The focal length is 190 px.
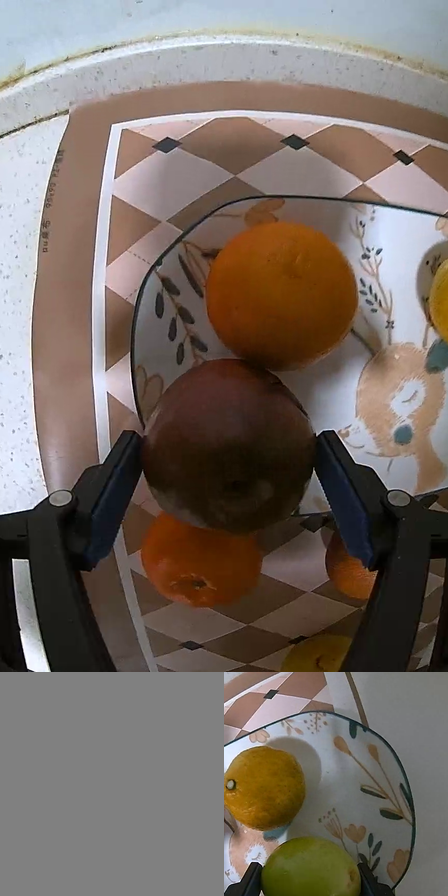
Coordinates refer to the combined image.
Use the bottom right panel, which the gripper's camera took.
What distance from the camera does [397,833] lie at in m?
0.111

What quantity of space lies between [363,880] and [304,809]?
74 mm

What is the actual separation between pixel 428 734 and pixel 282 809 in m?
0.122

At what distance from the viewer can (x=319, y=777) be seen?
145 millimetres

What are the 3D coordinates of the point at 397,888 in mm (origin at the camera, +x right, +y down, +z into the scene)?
(49, 74, 123)

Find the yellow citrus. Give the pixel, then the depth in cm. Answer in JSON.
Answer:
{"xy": [264, 788], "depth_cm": 10.1}

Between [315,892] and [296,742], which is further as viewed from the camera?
[296,742]

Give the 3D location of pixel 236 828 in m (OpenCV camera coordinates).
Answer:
(-0.093, 0.040, 0.160)

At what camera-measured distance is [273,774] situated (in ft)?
0.342

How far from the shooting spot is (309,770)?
0.148m

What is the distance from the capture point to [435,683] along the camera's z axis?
14.2 centimetres

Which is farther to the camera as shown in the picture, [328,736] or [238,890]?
[328,736]

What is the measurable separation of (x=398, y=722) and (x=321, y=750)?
6.6 cm

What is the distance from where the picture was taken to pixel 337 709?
16.1 cm

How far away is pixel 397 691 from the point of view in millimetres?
150

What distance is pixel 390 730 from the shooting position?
0.146 m

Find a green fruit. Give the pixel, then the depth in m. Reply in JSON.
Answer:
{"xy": [309, 885], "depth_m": 0.076}

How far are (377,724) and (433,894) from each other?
0.452 ft
